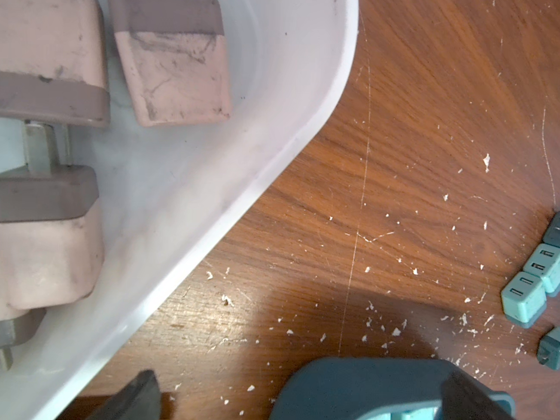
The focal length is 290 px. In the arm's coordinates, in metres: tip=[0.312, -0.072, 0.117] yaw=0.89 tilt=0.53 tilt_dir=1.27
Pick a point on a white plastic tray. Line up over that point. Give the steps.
White plastic tray: at (183, 178)
Spot straight below the gripper: (222, 254)
Offset right in the image ≈ -0.019 m
Offset up in the image ≈ 0.047 m
Image right, in the arm's axes = (cos(yaw), sin(yaw)) = (cos(0.89), sin(0.89)) = (0.629, 0.777)
Image up, in the arm's axes = (-sin(yaw), cos(yaw)) = (-0.777, 0.629)
Move = offset right × image right + offset up × image up = -0.019 × (0.629, 0.777) + 0.047 × (-0.777, 0.629) = (-0.048, 0.015) m
New position = tip + move = (0.312, -0.072) + (-0.048, 0.015) = (0.264, -0.057) m
Length of the move = √((-0.048)² + 0.015²) = 0.050 m
Lined up before moving (within 0.02 m)? 0.050 ≥ 0.02, so no
